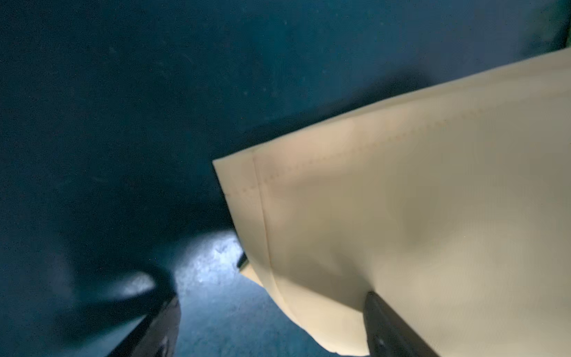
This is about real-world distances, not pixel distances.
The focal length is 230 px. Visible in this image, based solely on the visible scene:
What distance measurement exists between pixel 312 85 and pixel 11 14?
9.8 centimetres

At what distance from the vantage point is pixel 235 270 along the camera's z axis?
0.11m

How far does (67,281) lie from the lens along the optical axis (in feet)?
0.25

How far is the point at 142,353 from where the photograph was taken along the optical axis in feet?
0.22

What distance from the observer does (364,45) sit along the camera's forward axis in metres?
0.12

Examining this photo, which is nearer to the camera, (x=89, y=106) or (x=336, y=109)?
(x=89, y=106)

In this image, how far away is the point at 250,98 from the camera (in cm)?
9.3

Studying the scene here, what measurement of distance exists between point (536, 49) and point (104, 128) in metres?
0.30

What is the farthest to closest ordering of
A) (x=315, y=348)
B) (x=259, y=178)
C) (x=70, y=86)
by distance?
(x=315, y=348) > (x=259, y=178) > (x=70, y=86)

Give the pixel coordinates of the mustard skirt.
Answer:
[428, 209]

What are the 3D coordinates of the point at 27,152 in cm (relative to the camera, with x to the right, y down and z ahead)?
(-7.7, -0.7, 6.4)

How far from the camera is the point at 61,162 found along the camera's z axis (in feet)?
0.22

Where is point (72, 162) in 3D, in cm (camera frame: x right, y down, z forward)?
(-6.8, -0.5, 7.0)

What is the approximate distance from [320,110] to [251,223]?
58mm

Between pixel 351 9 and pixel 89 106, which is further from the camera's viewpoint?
pixel 351 9

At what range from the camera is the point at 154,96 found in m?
0.08

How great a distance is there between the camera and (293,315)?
113 mm

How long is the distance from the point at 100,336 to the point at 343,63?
0.15m
